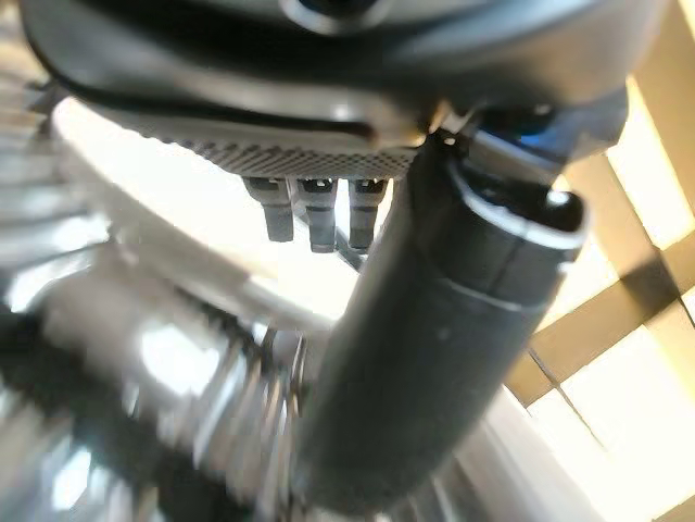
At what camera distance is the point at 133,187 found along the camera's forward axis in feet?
0.39

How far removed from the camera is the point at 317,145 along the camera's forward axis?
6.4 centimetres

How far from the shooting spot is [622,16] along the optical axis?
0.04 metres

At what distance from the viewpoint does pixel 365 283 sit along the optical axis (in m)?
0.07

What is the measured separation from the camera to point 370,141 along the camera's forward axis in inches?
2.41

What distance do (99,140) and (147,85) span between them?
0.515ft

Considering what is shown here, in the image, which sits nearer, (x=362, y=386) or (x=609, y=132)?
(x=609, y=132)

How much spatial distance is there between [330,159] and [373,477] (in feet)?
0.26

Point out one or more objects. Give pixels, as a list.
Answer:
- bright curved disc (185, 207)

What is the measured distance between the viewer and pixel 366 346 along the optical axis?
7.2 cm

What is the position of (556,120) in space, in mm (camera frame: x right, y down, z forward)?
(31, -25, 52)

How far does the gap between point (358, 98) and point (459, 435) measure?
0.07 metres

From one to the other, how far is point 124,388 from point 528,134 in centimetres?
19.7

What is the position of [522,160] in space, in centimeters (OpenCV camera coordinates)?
(2.7, -1.9, 5.5)

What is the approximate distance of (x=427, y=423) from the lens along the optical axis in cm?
7.5

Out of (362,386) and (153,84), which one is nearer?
(153,84)

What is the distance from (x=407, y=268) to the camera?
0.203 feet
